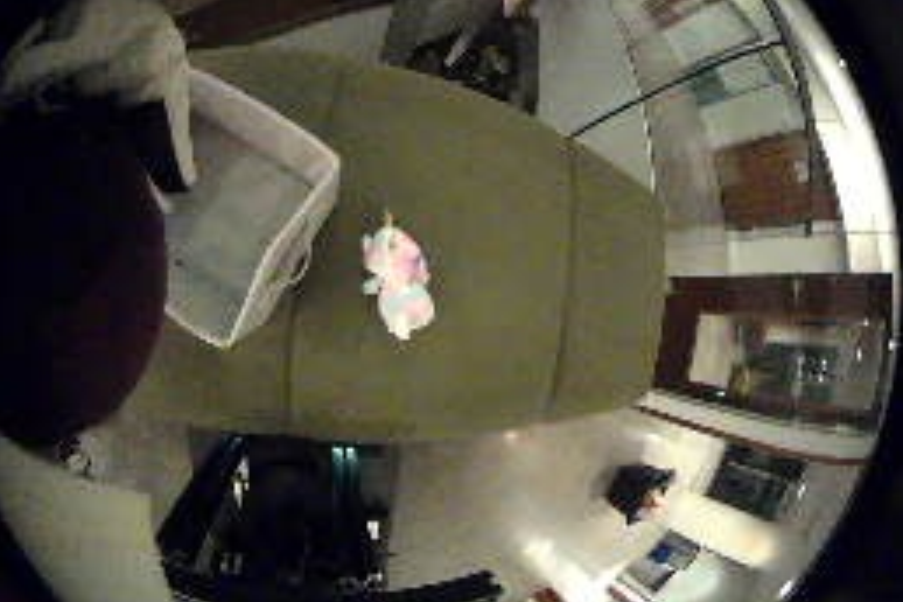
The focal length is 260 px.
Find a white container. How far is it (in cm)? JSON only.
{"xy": [243, 229], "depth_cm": 35.1}
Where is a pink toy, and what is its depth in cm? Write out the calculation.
Position in the image: (393, 260)
Endpoints: (372, 236), (425, 322)
Apparent span = sqrt((425 - 372)^2 + (322 - 236)^2) = 101 px
True span: about 14.0 cm
Distance from the camera = focal length * true span / apparent span = 260 * 14.0 / 101 = 36.0 cm
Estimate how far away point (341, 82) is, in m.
0.401
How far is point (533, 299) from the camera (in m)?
0.530
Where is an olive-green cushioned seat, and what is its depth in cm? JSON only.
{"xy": [537, 239], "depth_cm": 53.3}
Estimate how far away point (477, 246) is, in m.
0.487
